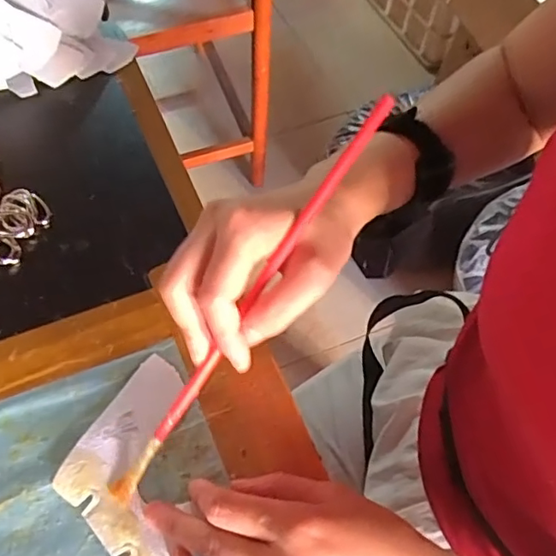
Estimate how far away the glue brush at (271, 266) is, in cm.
29.1
